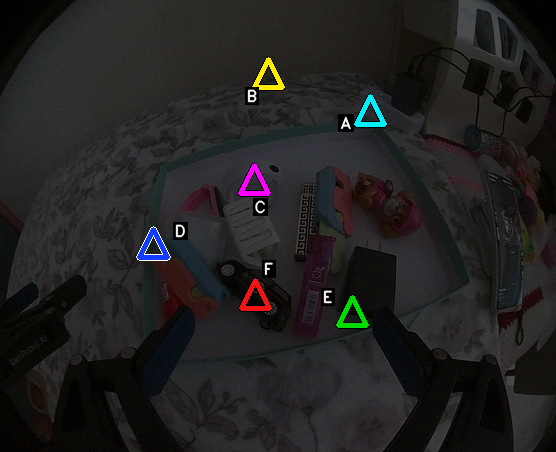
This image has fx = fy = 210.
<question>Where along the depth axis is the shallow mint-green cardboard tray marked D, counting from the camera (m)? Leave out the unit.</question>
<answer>0.196</answer>
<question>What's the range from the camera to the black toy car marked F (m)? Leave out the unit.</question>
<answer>0.153</answer>
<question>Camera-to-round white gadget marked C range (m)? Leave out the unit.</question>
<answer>0.192</answer>
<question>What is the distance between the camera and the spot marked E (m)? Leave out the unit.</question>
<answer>0.154</answer>
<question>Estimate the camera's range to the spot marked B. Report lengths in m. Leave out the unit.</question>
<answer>0.390</answer>
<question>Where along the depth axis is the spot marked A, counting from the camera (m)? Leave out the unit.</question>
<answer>0.291</answer>
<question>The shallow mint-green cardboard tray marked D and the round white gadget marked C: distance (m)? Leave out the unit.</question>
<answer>0.124</answer>
